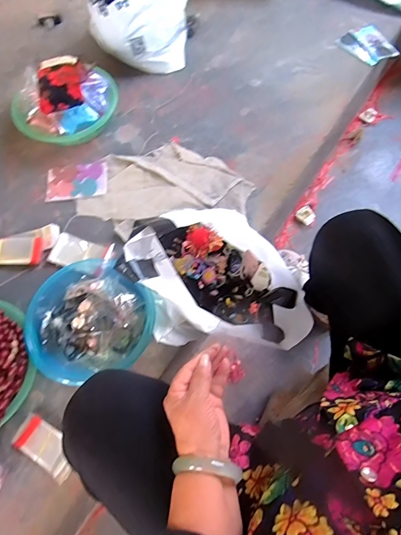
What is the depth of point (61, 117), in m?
0.74
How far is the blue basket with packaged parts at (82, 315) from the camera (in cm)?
64.2
